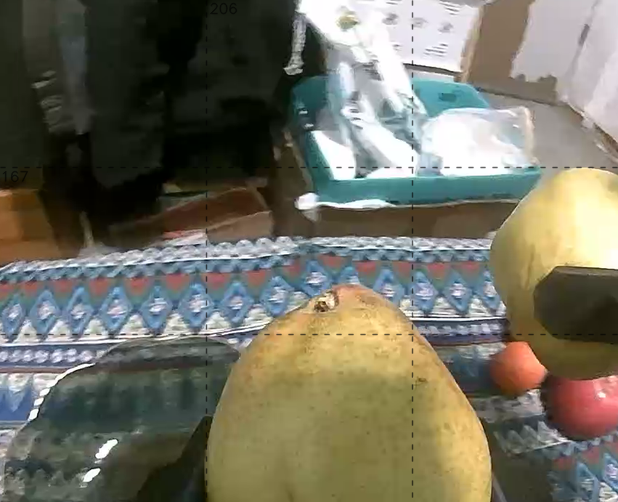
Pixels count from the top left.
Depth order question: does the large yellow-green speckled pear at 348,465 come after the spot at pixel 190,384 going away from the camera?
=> Nope.
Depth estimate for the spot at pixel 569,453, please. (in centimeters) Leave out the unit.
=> 30.4
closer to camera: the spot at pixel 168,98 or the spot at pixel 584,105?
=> spot at pixel 168,98
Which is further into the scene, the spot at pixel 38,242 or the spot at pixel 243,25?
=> spot at pixel 38,242
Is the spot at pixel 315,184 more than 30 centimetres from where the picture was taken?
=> Yep.
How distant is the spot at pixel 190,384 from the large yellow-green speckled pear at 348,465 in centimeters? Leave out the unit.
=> 28.3
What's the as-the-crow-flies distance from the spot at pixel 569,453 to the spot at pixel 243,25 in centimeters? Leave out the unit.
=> 61.5
